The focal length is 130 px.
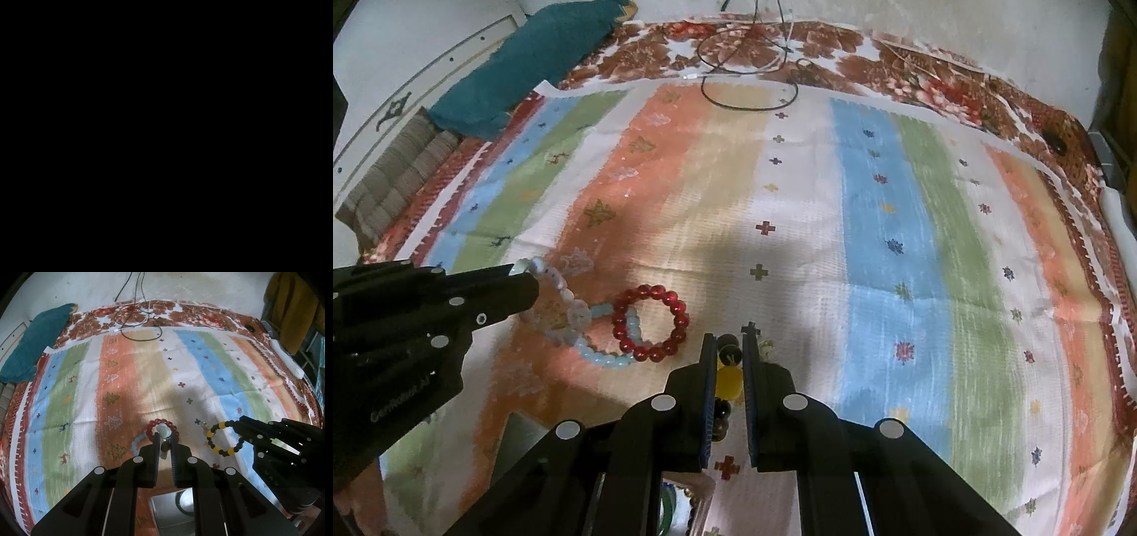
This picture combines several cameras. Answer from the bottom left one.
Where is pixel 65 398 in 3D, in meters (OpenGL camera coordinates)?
(-0.279, 0.021, -0.273)

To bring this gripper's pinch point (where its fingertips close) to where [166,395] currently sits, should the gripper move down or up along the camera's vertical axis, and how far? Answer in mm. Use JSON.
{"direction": "up", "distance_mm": 62}

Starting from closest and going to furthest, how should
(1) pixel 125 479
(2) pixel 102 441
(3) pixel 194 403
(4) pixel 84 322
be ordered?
1. (1) pixel 125 479
2. (2) pixel 102 441
3. (3) pixel 194 403
4. (4) pixel 84 322

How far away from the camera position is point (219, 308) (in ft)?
2.269

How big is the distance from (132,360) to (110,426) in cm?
22.1

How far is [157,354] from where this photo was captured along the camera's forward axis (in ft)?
1.292

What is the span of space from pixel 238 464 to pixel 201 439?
112 millimetres

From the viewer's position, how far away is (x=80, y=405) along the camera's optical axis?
0.877 ft

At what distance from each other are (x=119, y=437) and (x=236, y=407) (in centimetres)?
31.0

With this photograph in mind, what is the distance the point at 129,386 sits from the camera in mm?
315

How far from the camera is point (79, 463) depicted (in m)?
0.198

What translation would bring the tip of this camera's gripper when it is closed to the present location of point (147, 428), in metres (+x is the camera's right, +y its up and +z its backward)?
(-0.037, -0.013, -0.133)

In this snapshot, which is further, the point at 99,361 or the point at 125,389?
the point at 99,361

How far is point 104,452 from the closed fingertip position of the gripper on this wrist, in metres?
0.163

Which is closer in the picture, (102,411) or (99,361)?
(102,411)

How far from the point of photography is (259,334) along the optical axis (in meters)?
0.664

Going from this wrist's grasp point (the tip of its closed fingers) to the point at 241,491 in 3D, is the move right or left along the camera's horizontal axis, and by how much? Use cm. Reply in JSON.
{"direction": "right", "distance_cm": 4.4}

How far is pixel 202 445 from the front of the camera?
254 mm

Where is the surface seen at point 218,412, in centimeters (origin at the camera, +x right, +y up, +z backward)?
(13.8, -1.7, -29.7)

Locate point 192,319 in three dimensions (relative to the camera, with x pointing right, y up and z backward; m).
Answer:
(0.166, 0.511, -0.600)

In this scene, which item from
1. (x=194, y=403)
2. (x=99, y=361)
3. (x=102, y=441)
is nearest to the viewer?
(x=102, y=441)

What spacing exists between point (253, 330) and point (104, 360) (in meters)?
1.068

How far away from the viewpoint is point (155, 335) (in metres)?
0.457

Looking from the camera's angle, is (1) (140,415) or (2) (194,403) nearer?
(1) (140,415)

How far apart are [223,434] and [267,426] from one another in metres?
0.161

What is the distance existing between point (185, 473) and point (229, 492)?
0.031 metres
